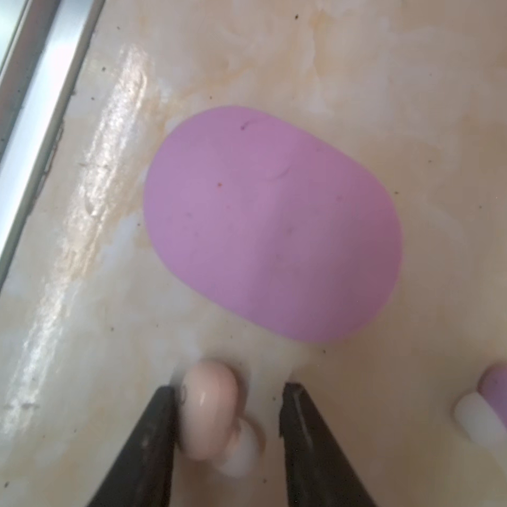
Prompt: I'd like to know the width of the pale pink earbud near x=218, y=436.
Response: 1.6 centimeters

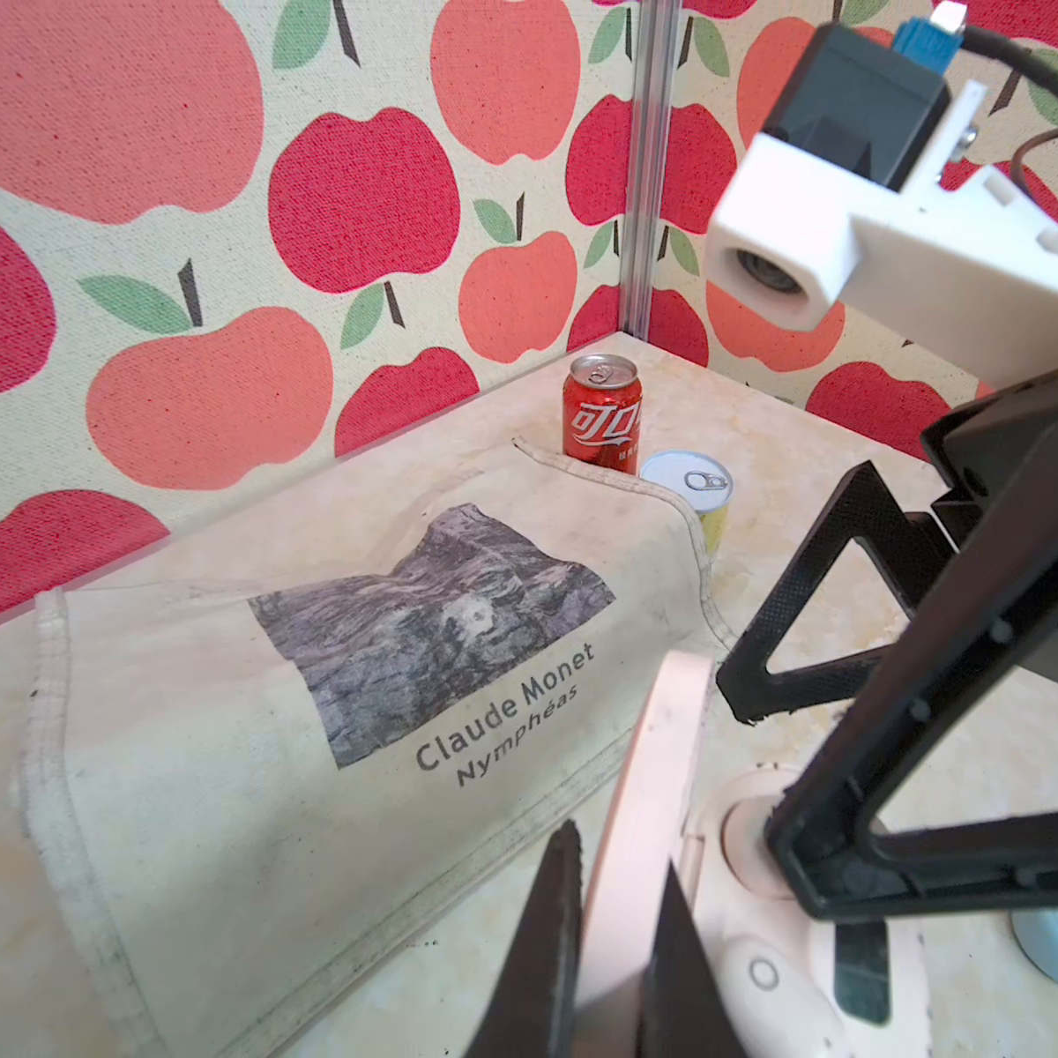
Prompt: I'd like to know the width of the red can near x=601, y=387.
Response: 6.0 centimeters

